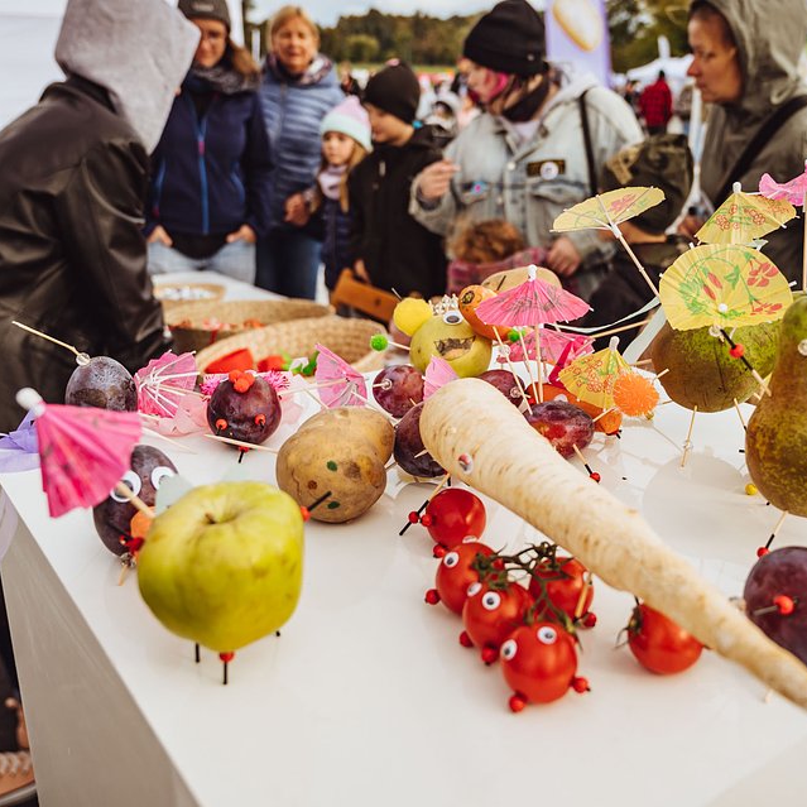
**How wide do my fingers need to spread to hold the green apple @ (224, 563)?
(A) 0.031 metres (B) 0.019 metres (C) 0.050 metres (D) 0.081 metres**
D

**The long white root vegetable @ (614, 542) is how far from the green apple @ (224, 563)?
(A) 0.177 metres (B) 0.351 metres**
A

